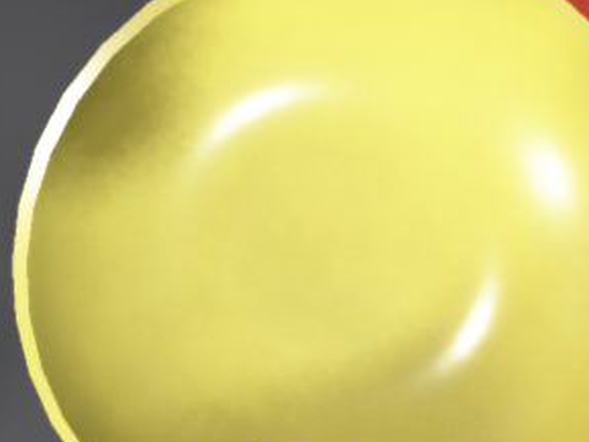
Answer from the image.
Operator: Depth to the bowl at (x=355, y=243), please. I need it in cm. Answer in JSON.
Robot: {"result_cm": 20.1}
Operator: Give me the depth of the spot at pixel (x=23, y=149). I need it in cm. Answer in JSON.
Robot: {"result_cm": 19.3}
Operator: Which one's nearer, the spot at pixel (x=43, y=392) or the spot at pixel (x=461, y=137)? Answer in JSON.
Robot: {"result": "spot at pixel (x=43, y=392)"}
